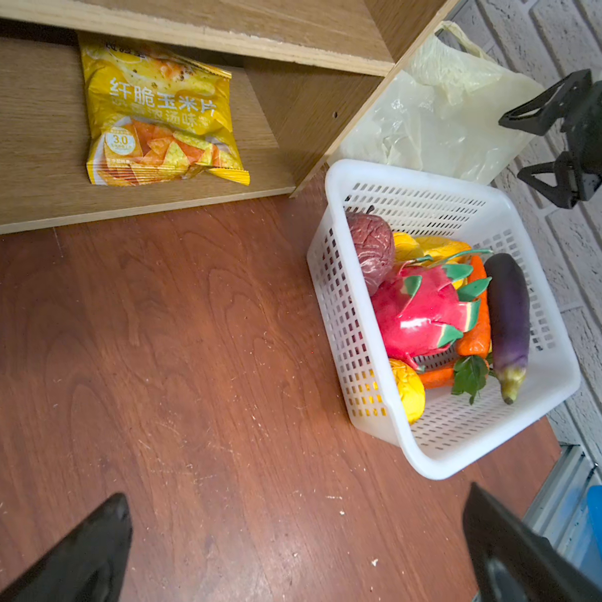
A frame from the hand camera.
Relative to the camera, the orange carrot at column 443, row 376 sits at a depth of 408 mm.
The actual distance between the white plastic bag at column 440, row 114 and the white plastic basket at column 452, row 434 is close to 417 mm.
